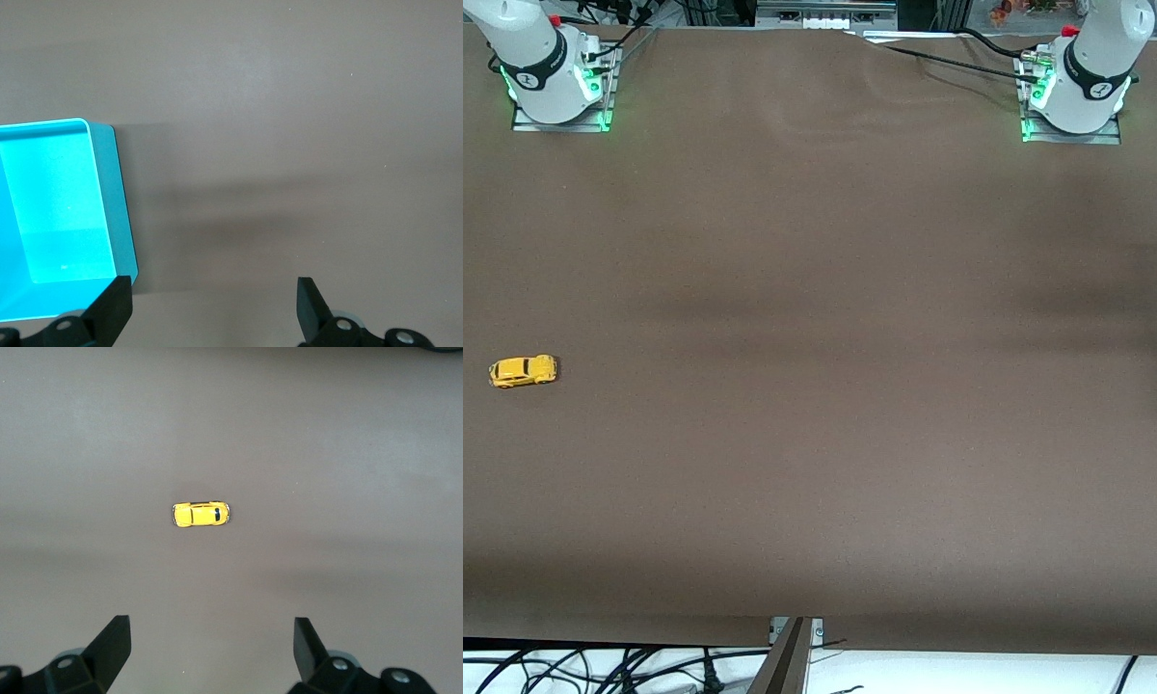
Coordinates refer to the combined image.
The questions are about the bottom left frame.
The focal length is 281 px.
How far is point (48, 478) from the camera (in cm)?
54.9
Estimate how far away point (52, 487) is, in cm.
55.2
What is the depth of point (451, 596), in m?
0.60
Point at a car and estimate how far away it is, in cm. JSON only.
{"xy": [201, 514], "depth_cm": 53.6}
